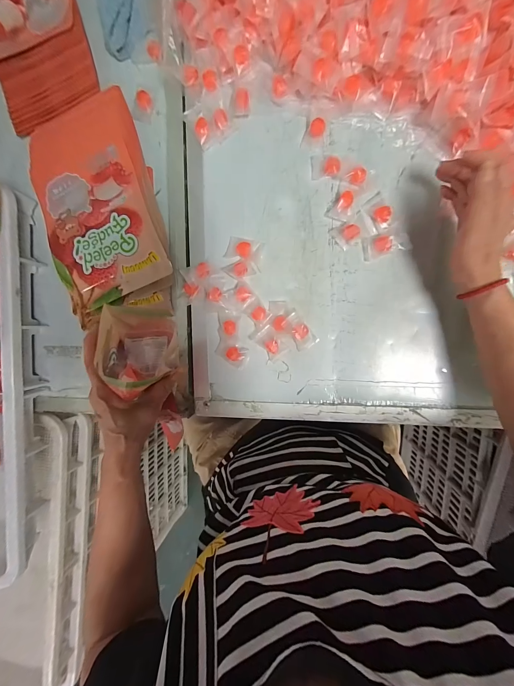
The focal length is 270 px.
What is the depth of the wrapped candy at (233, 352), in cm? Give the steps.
Opposite edges: (217, 345), (246, 360)
Actual span: about 4.7 cm
Span in pixels = sqrt((246 - 217)^2 + (360 - 345)^2) = 33 px
Depth = focal length * actual span / span in pixels = 270 * 4.7 / 33 = 38.5 cm
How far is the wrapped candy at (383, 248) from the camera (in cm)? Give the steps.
Opposite edges: (362, 251), (408, 239)
Actual span: about 6.2 cm
Span in pixels = sqrt((408 - 362)^2 + (251 - 239)^2) = 48 px
Depth = focal length * actual span / span in pixels = 270 * 6.2 / 48 = 34.9 cm
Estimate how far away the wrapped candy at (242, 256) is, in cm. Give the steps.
Opposite edges: (239, 237), (239, 276)
Actual span: about 5.5 cm
Span in pixels = 276 - 237 = 39 px
Depth = focal length * actual span / span in pixels = 270 * 5.5 / 39 = 38.1 cm
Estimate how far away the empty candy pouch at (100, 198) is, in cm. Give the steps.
Opposite edges: (71, 109), (126, 295)
Actual span: about 28.1 cm
Span in pixels = sqrt((126 - 71)^2 + (295 - 109)^2) = 194 px
Depth = focal length * actual span / span in pixels = 270 * 28.1 / 194 = 39.1 cm
